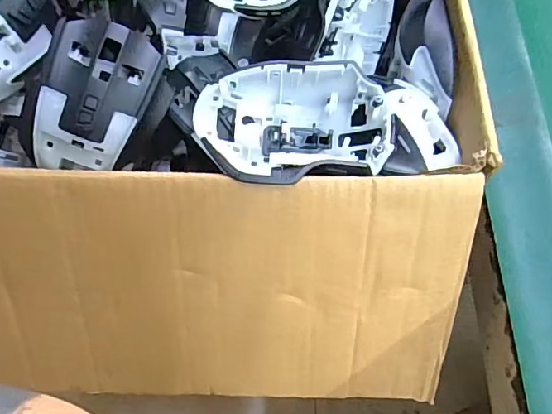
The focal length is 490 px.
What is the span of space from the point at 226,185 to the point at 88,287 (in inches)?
4.65

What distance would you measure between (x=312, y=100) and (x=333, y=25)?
11.3cm

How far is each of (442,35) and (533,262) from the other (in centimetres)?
16.6

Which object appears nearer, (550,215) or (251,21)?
(550,215)

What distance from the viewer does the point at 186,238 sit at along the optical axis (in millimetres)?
294

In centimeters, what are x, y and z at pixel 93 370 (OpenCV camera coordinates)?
(-13.0, 11.6, 34.6)

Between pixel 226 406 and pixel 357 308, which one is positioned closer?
pixel 357 308

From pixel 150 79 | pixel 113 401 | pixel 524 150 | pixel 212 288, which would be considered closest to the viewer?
pixel 150 79

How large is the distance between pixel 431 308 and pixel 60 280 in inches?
9.40

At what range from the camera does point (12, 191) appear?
11.10 inches

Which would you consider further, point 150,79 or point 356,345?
point 356,345

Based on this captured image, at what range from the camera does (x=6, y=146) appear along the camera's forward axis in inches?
13.80

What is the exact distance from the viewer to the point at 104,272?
30.9 cm

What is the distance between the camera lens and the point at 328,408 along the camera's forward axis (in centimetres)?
95.3

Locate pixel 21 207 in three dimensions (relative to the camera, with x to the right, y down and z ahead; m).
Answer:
(-0.149, 0.000, 0.286)

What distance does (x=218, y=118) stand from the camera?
1.003ft

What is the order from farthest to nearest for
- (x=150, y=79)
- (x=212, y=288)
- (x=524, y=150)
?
1. (x=524, y=150)
2. (x=212, y=288)
3. (x=150, y=79)

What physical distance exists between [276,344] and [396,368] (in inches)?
3.41

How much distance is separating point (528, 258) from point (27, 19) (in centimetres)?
32.8

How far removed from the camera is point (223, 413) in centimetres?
96.8

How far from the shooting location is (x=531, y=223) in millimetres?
321

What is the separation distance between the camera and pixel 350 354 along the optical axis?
33.9 cm

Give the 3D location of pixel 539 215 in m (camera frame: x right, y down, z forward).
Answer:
(0.169, 0.006, 0.322)
